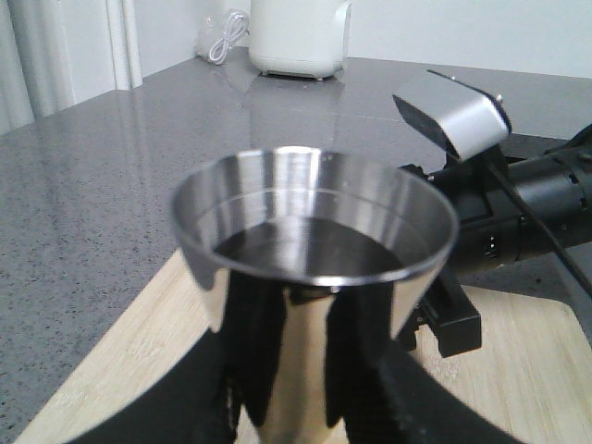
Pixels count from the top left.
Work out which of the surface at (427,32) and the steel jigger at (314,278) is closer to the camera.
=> The steel jigger at (314,278)
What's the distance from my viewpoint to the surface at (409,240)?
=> 3.7 in
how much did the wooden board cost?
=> can't tell from the photo
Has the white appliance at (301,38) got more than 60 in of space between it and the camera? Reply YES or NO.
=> NO
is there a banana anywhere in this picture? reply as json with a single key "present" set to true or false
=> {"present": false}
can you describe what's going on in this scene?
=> a shiny metal cup is up close in front of the camera, above a light wooden board on a dark speckled countertop. a black and grey mechanical device is off to the right, and a white appliance and a bundled white cord are at the back near the wall.
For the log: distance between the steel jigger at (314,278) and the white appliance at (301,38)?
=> 36.4 in
